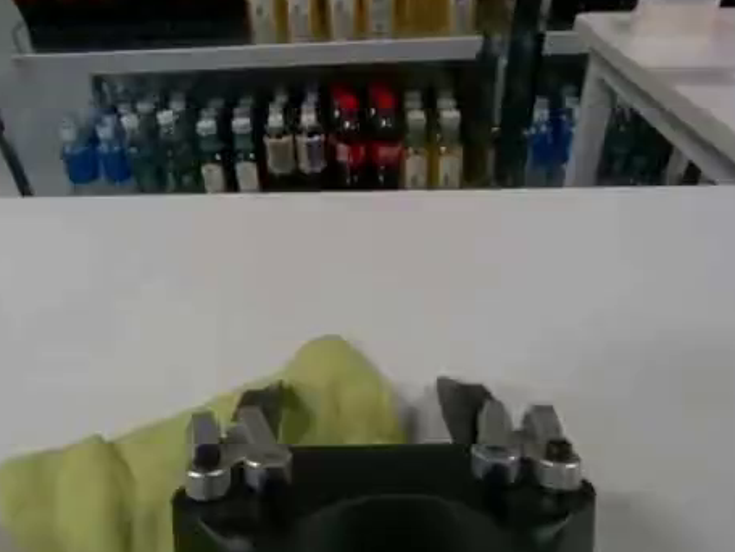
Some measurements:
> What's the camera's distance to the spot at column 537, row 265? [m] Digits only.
0.307
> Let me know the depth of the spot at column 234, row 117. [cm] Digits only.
113.0
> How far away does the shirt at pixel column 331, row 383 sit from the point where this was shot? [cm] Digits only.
22.6
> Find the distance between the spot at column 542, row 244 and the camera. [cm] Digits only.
32.3
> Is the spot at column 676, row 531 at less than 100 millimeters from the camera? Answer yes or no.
No
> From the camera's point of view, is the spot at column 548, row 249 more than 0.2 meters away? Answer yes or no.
Yes
